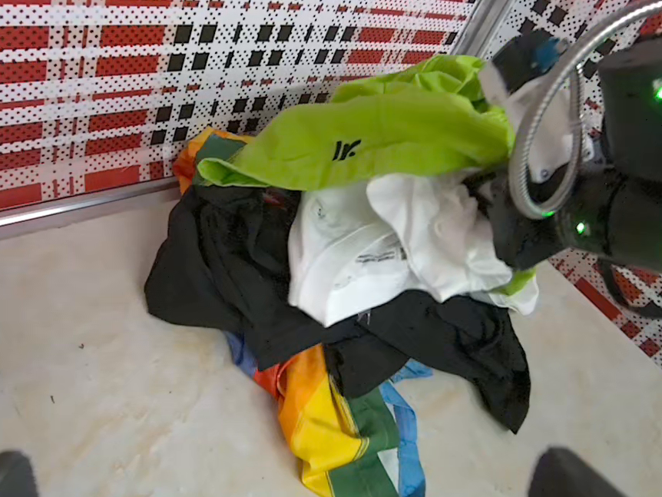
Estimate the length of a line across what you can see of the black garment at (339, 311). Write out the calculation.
Actual span ~ 39.0 cm
Opposite edges: (168, 225), (527, 406)
Apparent span = sqrt((527 - 168)**2 + (406 - 225)**2) = 402 px
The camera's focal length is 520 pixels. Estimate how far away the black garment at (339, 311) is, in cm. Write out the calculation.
Distance = focal length * actual span / apparent span = 520 * 39.0 / 402 = 50.4 cm
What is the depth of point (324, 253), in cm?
45.9
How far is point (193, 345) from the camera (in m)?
0.479
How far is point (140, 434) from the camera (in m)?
0.408
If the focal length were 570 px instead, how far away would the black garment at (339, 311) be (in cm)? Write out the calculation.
Distance = focal length * actual span / apparent span = 570 * 39.0 / 402 = 55.3 cm
